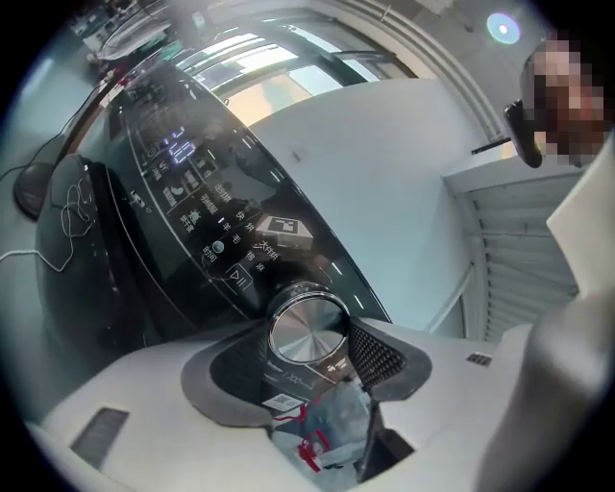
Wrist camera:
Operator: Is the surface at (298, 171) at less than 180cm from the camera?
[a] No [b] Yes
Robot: b
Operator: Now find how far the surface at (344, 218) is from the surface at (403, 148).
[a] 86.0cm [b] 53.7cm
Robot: a
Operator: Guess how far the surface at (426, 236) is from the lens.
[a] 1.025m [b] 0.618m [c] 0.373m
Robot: a
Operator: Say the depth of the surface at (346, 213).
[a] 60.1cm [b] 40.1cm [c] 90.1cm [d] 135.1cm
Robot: c
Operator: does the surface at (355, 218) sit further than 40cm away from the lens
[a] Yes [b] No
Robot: a
